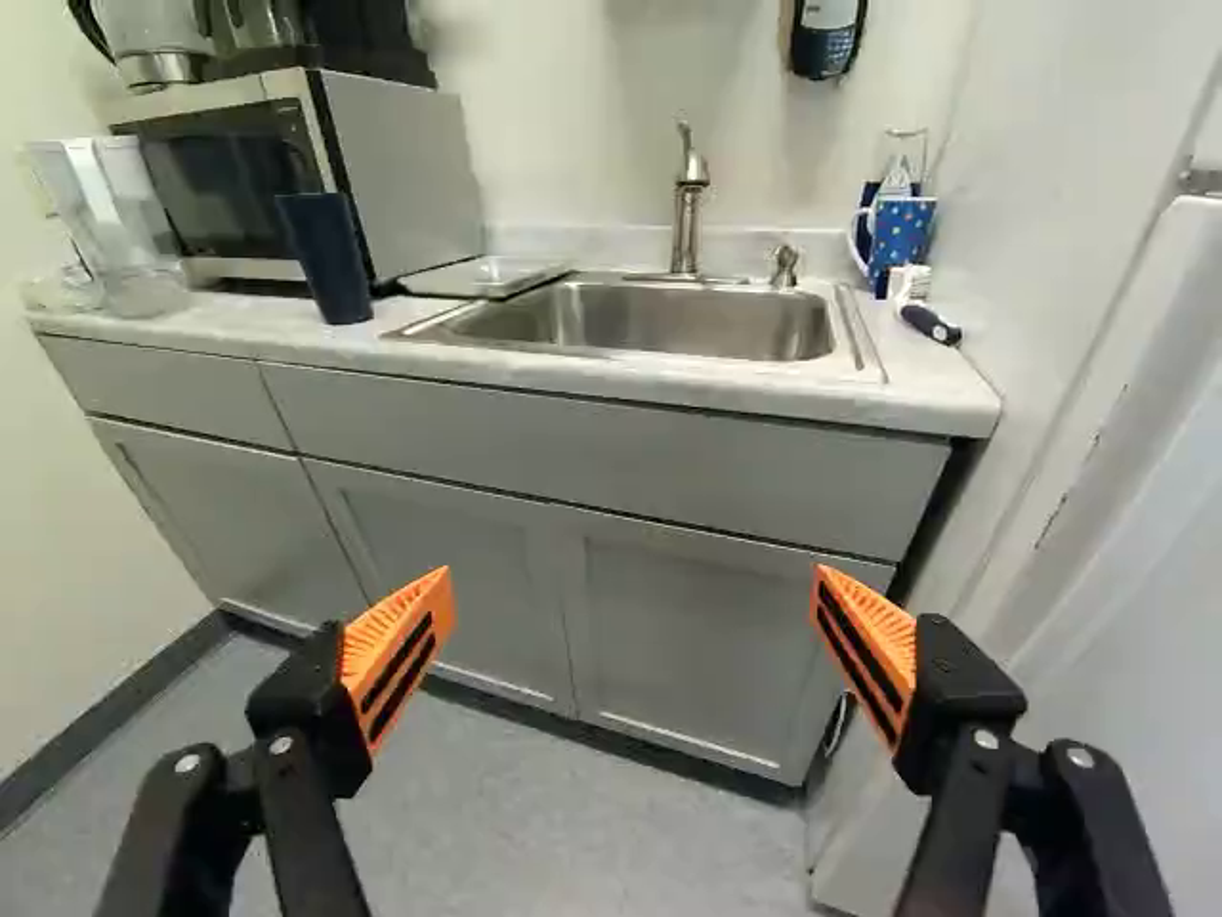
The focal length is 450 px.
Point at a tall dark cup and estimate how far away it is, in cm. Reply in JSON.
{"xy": [329, 256], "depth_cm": 61.3}
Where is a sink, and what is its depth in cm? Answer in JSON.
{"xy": [659, 321], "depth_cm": 91.5}
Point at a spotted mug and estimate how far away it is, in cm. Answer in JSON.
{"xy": [902, 235], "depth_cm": 71.6}
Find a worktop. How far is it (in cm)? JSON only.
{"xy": [820, 398], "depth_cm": 44.7}
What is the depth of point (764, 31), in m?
0.764
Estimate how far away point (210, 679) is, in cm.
108.7
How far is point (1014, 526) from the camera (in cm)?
35.9
